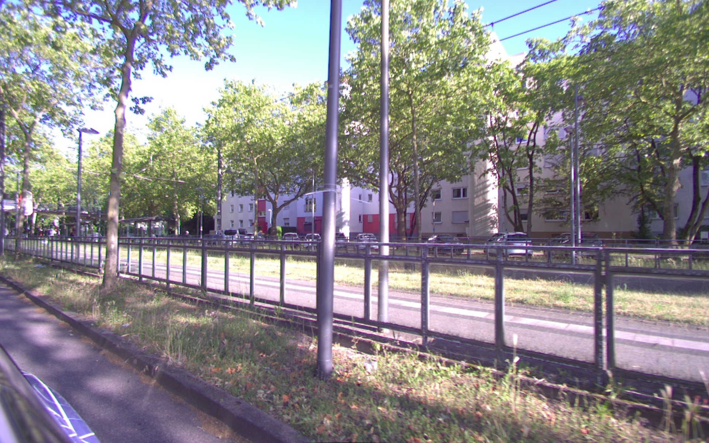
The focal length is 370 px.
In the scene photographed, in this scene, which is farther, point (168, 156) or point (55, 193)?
point (55, 193)

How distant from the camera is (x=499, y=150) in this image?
29536 millimetres

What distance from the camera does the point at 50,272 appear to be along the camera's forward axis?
11.3 m

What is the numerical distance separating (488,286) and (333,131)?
752cm

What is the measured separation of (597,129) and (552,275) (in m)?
14.5

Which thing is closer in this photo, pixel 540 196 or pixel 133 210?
pixel 540 196

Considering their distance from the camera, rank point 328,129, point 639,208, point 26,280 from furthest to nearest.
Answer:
1. point 639,208
2. point 26,280
3. point 328,129

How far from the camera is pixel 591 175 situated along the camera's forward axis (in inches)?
940

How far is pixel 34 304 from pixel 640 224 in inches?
1647

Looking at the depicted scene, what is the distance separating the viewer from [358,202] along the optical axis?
5004cm

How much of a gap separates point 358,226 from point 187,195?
865 inches

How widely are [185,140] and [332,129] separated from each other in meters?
33.6

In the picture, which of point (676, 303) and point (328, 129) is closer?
point (328, 129)

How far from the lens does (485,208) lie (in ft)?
123

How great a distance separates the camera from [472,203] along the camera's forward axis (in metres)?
38.2

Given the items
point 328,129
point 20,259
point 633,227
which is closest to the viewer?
point 328,129

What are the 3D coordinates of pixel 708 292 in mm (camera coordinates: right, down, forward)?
(8097, 1585, 8301)

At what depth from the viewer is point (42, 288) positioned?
830 centimetres

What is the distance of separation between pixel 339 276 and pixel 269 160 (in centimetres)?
1932

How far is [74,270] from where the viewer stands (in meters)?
10.9

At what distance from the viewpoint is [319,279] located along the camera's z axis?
11219 millimetres

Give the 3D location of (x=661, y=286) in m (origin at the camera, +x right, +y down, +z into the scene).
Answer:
(7.54, 1.55, 8.90)

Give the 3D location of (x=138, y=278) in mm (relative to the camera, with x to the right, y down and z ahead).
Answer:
(-4774, 1294, 8340)
